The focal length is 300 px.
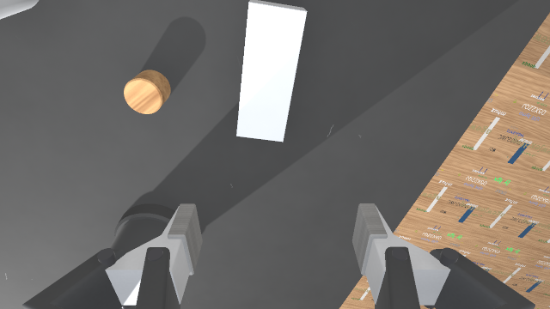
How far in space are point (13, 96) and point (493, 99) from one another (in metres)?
1.162

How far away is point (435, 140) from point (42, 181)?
1.471 ft

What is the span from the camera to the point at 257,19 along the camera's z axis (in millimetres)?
240

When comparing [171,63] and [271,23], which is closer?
[271,23]

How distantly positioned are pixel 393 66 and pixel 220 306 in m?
0.428

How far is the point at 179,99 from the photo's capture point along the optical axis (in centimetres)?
30.4

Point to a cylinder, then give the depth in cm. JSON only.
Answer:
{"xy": [147, 92], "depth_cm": 27.0}

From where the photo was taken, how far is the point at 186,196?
0.367 meters

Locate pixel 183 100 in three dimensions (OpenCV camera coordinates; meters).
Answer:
(-0.092, -0.054, 0.305)

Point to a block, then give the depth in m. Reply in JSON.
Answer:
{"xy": [269, 69], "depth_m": 0.260}

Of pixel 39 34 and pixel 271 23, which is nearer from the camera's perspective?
pixel 271 23

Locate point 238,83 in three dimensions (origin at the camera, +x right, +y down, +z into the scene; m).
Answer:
(-0.036, -0.069, 0.297)

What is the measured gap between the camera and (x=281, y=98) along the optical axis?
274 millimetres

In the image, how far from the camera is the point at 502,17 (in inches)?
10.62

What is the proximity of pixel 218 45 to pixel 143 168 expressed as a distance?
166mm

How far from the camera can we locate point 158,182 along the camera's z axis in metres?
0.356

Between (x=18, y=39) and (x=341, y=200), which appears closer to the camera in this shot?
(x=18, y=39)

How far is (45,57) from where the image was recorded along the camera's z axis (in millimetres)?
281

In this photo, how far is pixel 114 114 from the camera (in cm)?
31.1
